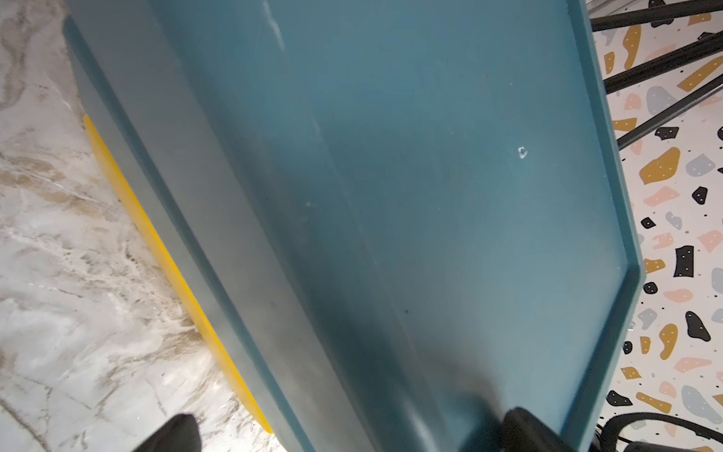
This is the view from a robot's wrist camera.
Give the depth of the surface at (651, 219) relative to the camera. Approximately 609 millimeters
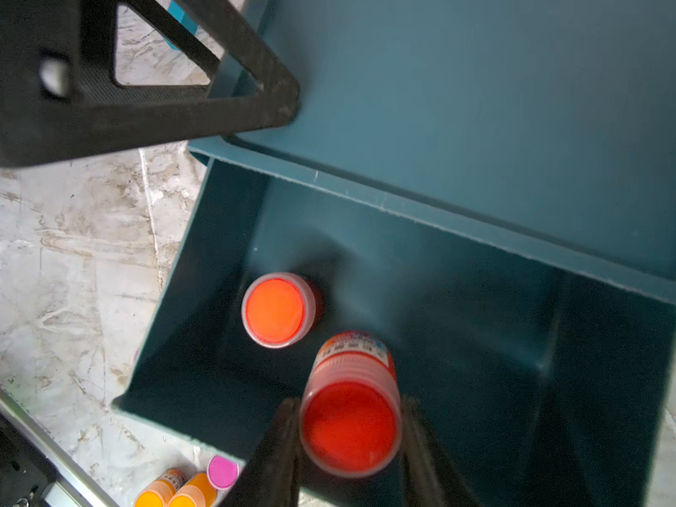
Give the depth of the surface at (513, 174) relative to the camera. Approximately 95 millimeters
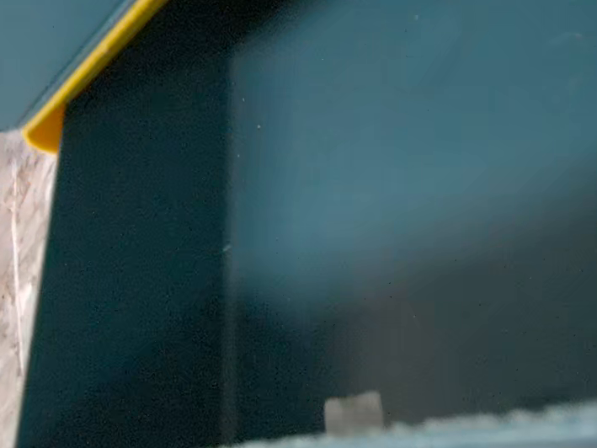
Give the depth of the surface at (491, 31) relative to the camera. Approximately 109 millimeters
